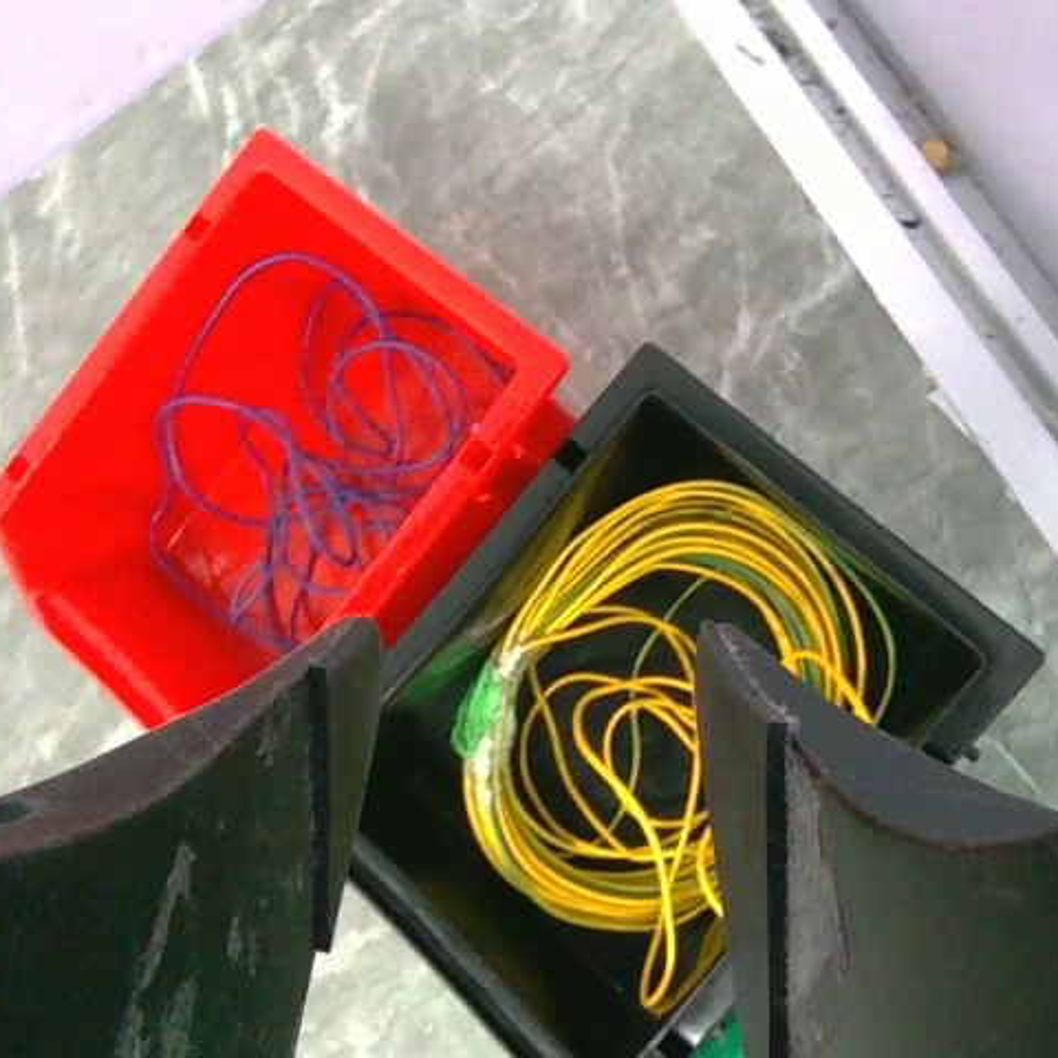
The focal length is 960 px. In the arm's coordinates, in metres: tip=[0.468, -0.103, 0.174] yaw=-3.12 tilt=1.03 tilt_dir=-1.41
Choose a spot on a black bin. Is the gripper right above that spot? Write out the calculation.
Black bin: pixel (545, 975)
Where the gripper would land: (675, 652)
Offset right in the picture ~ -0.037 m
Offset up in the picture ~ -0.095 m
Picture right, in the arm's axes = (cos(yaw), sin(yaw)) = (cos(-3.12), sin(-3.12)) = (-1.000, -0.022)
Picture up, in the arm's axes = (-sin(yaw), cos(yaw)) = (0.022, -1.000)
Move = offset right * picture right + offset up * picture up = -0.037 * (-1.000, -0.022) + (-0.095) * (0.022, -1.000) = (0.035, 0.096) m
Goal = tip + move = (0.468, -0.103) + (0.035, 0.096) = (0.503, -0.007) m
Distance to move = sqrt(0.035**2 + 0.096**2) = 0.102 m
Lined up (within 0.02 m)? 0.102 >= 0.02, so no
